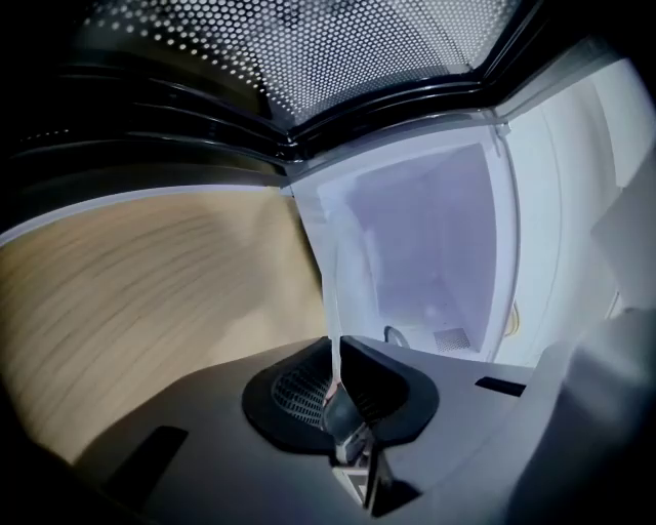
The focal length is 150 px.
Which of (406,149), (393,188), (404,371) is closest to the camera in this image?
(404,371)

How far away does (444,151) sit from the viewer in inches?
4.28

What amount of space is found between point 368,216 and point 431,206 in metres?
0.16

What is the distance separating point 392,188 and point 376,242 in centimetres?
14.8

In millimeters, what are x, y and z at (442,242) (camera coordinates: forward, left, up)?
(326, -267, 46)

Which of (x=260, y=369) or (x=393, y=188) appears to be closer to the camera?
(x=260, y=369)

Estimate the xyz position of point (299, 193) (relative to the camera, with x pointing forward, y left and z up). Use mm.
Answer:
(165, 35, 77)

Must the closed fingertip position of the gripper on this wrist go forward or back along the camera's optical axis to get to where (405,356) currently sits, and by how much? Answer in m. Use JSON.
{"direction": "back", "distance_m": 0.044}

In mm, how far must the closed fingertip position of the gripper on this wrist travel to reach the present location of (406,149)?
166

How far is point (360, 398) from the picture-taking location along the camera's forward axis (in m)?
0.08

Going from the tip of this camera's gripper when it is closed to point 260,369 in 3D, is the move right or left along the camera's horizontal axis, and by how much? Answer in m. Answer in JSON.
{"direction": "left", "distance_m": 0.041}

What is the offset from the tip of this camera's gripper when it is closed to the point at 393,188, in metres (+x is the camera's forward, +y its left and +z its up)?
(0.240, -0.146, 0.236)

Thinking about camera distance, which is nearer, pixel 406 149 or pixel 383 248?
pixel 406 149

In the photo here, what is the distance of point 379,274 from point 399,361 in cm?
38.6

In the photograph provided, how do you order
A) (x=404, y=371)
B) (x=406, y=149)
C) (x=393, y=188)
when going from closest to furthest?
(x=404, y=371), (x=406, y=149), (x=393, y=188)

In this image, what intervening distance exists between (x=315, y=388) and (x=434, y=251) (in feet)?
1.33

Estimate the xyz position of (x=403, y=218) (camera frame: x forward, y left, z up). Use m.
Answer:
(0.371, -0.185, 0.110)

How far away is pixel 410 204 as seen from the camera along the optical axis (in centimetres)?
35.2

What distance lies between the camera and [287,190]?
0.541ft

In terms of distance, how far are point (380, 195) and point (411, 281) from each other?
0.25 metres

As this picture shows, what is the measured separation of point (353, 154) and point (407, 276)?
14.62 inches

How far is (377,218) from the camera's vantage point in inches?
15.48

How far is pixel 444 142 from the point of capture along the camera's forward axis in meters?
0.10

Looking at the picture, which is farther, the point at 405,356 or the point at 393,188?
the point at 393,188

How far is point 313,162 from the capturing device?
0.13 meters

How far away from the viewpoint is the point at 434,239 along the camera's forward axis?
35.0 centimetres

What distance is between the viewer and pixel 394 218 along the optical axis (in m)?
0.38
